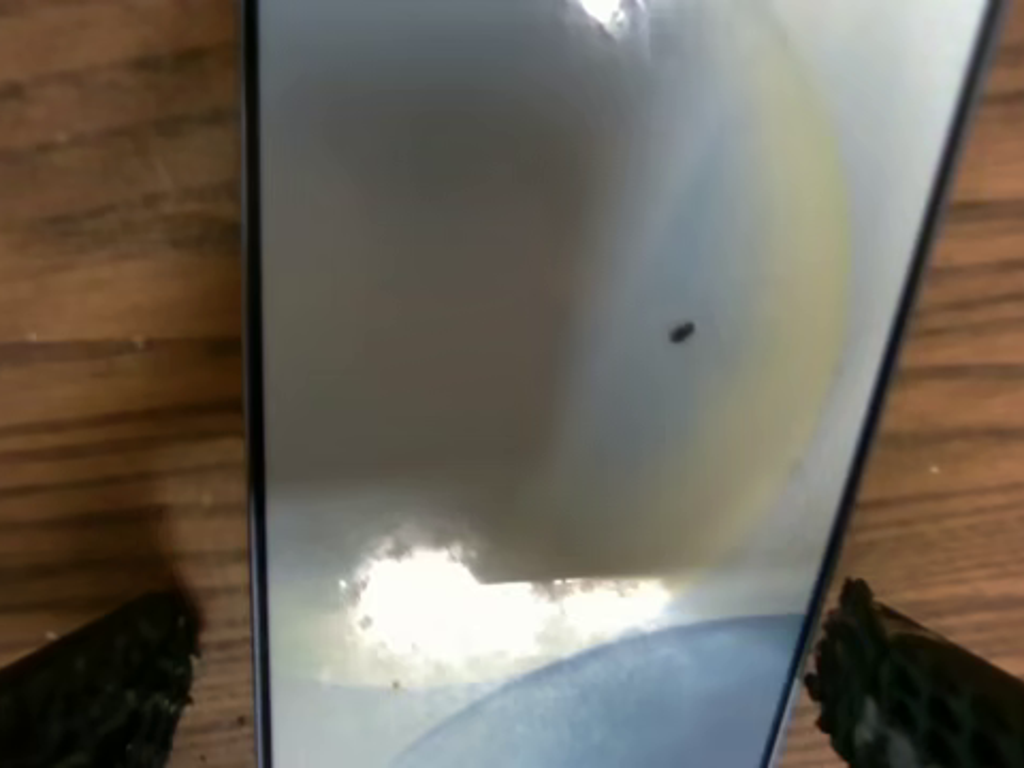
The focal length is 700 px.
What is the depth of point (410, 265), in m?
0.08
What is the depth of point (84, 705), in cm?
7.3
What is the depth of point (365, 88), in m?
0.07
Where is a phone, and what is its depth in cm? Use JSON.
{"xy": [596, 195], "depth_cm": 7.8}
